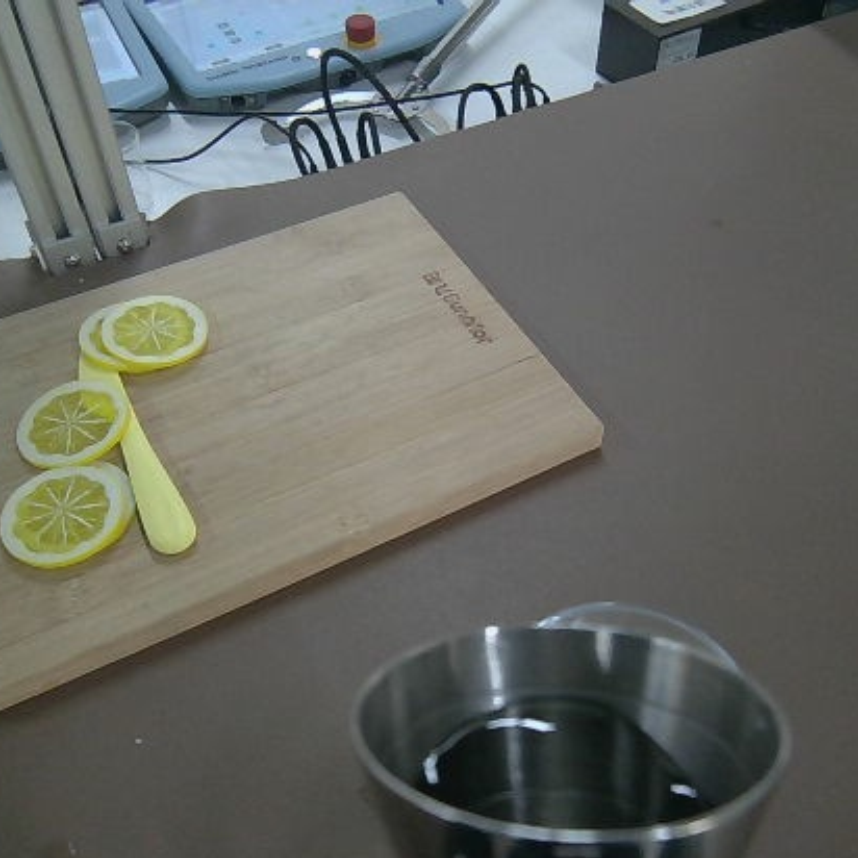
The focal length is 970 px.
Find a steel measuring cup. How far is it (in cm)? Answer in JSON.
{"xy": [569, 852], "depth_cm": 19.3}
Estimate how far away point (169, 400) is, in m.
0.519
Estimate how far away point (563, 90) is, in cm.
94.1
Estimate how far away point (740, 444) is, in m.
0.528
